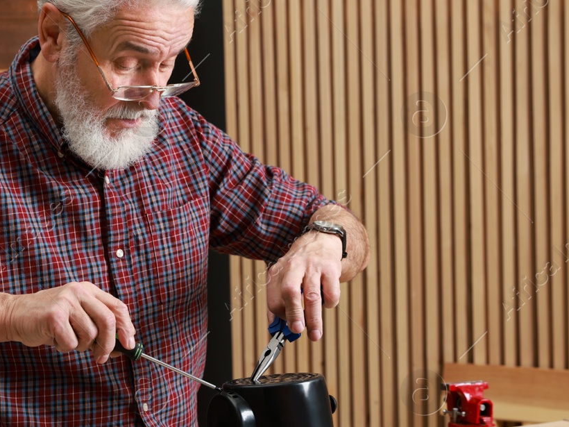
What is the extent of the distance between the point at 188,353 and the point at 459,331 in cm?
150

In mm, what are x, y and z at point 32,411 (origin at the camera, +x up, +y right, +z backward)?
(-352, -448, -2001)

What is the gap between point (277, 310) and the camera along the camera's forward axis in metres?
1.90

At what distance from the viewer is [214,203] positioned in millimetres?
2395

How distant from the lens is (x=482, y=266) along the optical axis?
11.4 feet

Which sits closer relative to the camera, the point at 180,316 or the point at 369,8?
the point at 180,316

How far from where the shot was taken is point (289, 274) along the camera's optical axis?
1.89 metres

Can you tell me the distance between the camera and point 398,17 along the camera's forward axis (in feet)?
11.9

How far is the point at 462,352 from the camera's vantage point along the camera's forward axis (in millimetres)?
3543

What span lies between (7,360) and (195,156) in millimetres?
600

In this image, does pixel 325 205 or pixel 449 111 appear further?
pixel 449 111

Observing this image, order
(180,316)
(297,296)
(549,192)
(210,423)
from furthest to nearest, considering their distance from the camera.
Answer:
(549,192)
(180,316)
(297,296)
(210,423)

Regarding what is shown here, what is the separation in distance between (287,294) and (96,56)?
547 millimetres

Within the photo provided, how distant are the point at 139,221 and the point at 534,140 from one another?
1594 mm

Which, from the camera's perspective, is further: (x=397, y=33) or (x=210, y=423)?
(x=397, y=33)

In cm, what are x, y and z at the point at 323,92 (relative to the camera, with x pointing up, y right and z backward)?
(40, 13, -381)

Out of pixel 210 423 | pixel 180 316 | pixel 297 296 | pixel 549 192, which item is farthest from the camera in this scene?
pixel 549 192

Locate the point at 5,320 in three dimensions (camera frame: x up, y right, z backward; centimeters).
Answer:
(-16, -41, -165)

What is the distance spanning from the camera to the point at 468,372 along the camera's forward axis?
138 inches

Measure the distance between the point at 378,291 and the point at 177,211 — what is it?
1.57 metres

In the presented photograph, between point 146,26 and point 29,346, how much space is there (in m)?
0.59

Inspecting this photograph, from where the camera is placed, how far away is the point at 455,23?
350 centimetres

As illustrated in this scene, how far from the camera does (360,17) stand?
12.2ft
